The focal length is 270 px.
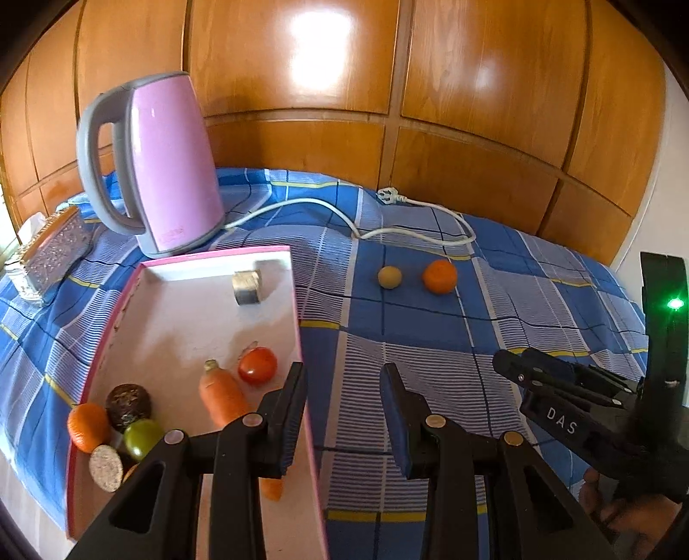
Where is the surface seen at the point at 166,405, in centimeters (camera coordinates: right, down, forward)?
(-14.0, 8.3, 16.4)

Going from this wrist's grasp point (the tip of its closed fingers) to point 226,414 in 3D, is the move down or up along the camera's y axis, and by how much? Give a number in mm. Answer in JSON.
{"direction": "down", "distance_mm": 37}

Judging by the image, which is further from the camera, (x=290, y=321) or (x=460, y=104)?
(x=460, y=104)

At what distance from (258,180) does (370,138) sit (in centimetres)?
21.4

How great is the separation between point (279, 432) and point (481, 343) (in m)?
0.240

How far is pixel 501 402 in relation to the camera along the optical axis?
0.195 meters

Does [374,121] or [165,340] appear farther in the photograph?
[374,121]

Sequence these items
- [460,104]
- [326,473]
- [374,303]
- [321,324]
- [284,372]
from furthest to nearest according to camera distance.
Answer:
[460,104], [374,303], [321,324], [284,372], [326,473]

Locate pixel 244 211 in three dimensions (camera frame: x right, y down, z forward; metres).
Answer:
(-0.156, -0.141, 0.388)

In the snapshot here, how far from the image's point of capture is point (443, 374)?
216 millimetres

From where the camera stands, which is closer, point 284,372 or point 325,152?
point 284,372

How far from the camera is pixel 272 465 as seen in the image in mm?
63

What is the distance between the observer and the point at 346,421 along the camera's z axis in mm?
178

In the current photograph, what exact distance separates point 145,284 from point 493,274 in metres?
0.445

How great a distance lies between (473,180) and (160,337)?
1.783ft

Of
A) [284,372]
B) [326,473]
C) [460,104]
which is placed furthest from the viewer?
[460,104]

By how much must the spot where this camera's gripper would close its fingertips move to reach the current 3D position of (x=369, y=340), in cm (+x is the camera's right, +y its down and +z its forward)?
(2.5, 0.1, 10.5)

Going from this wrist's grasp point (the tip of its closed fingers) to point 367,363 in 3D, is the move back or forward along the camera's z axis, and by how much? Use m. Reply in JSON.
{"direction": "forward", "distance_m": 0.086}

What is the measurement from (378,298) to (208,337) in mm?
175

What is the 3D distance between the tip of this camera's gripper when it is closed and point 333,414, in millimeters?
70

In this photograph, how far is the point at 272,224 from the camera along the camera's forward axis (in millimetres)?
350

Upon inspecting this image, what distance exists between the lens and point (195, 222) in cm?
29.3

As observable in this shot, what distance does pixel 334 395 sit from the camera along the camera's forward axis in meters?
0.193

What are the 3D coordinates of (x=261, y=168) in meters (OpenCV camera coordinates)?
(-0.151, -0.245, 0.435)

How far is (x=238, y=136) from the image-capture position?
39.1 cm

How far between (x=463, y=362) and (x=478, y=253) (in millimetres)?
193

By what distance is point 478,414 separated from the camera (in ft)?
0.613
